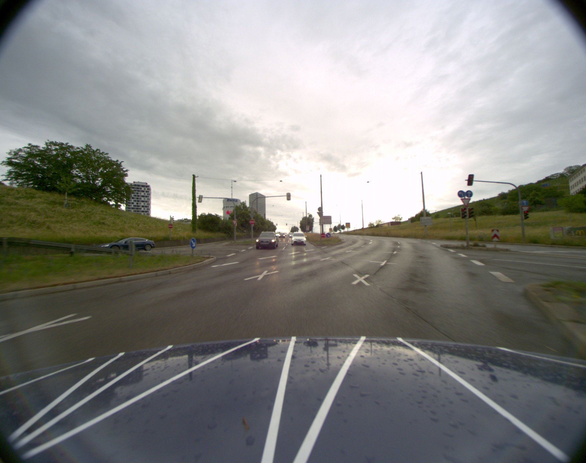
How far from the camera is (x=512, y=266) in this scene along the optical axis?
9.26m

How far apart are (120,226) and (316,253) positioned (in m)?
24.6

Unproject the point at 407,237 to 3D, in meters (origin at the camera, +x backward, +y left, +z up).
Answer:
(-39.81, -21.92, -0.62)

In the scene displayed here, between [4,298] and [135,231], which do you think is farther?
[135,231]

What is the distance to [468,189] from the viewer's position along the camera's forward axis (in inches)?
767

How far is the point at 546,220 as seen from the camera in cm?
3864

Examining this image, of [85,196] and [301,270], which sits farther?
[85,196]

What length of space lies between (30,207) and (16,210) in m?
1.86

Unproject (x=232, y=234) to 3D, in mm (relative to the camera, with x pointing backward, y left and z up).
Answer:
(-46353, 13907, -230)

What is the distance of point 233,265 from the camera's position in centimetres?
1074

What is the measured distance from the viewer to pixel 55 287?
5.98 m

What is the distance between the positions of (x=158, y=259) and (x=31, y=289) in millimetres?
4600

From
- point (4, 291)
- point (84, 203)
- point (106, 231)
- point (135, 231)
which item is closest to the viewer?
point (4, 291)

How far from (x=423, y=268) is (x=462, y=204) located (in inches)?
409

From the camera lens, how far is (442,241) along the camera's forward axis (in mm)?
29282

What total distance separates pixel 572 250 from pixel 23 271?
1236 inches

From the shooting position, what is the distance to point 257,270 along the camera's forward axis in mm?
9358

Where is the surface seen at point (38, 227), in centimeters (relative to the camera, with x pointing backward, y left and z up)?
(-1925, 2389, 55)

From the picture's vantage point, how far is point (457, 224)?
5471 centimetres

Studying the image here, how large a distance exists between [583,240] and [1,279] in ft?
110

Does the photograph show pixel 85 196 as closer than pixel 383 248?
No

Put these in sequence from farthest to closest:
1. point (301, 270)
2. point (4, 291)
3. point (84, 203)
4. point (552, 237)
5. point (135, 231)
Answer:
point (84, 203) → point (135, 231) → point (552, 237) → point (301, 270) → point (4, 291)

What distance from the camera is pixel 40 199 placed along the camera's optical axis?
24.1 meters
